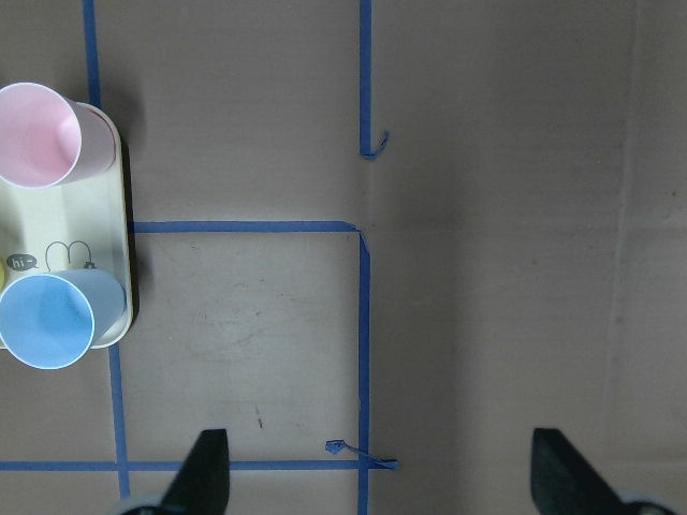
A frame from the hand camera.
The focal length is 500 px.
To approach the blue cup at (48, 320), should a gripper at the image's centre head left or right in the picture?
left
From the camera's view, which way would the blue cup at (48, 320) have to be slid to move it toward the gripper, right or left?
right
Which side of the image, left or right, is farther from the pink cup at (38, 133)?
right
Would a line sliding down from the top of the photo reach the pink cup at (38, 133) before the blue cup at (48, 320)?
yes
